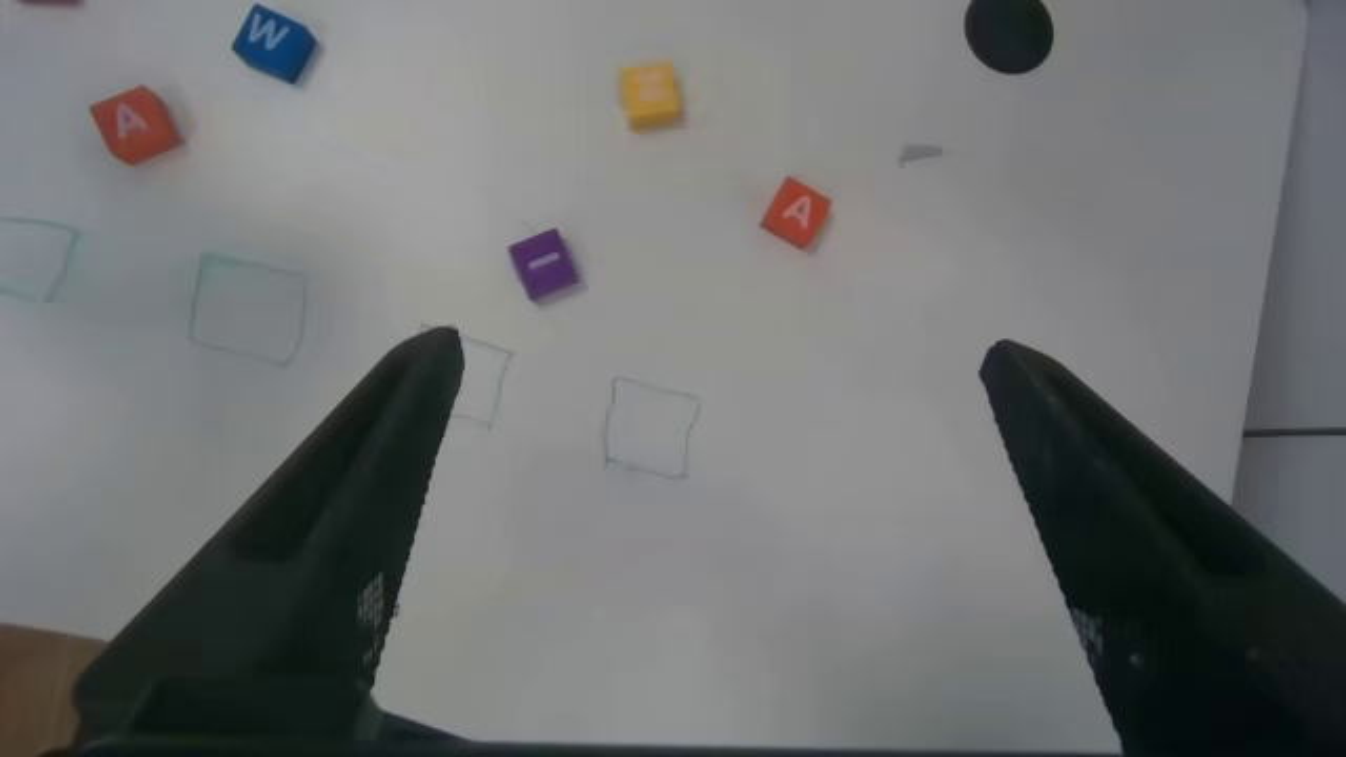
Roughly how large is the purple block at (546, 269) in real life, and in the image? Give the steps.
Real size: about 3.1 cm
Opposite edges: (532, 238), (555, 290)
Size in pixels = sqrt((555 - 532)^2 + (290 - 238)^2) = 57 px
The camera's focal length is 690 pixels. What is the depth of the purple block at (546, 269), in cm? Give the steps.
Distance = focal length * real size / size in pixels = 690 * 3.1 / 57 = 37.5 cm
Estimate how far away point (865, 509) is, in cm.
39.8
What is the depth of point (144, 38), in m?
0.374
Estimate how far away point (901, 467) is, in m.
0.401
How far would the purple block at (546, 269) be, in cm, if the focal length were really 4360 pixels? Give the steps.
Distance = focal length * real size / size in pixels = 4360 * 3.1 / 57 = 237.1 cm
